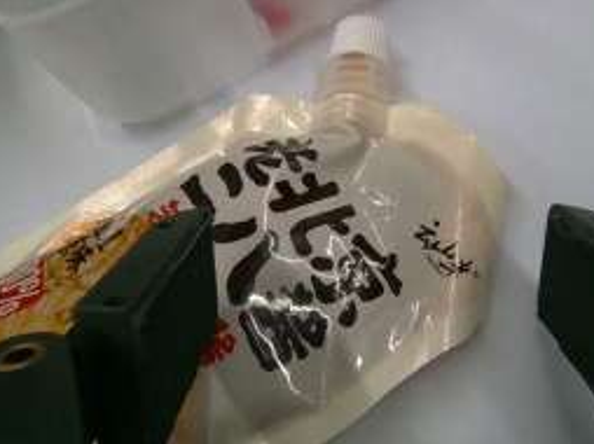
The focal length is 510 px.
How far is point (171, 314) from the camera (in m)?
0.07
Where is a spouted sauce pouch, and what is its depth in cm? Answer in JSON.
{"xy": [309, 274], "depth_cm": 10.7}
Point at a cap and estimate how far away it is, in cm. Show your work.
Position in the image: (356, 43)
Edge pixels: (335, 34), (389, 40)
Apparent size = sqrt((389 - 335)**2 + (40 - 34)**2) = 54 px
Actual size ~ 1.5 cm
Depth = focal length * actual size / apparent size = 510 * 1.5 / 54 = 14.2 cm
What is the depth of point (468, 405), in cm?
9.8
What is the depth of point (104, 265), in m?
0.12
